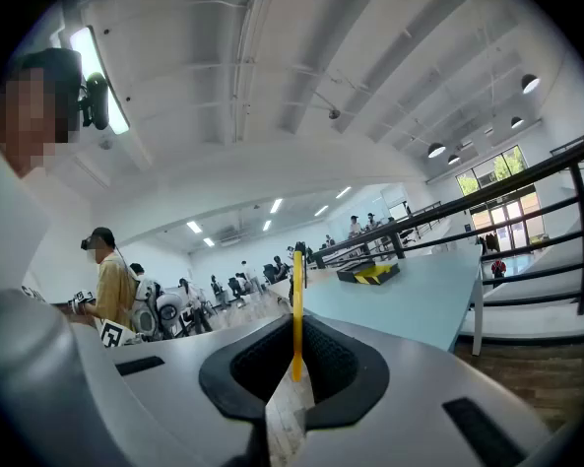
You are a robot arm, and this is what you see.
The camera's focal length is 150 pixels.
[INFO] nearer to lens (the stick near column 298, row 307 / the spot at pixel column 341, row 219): The stick near column 298, row 307
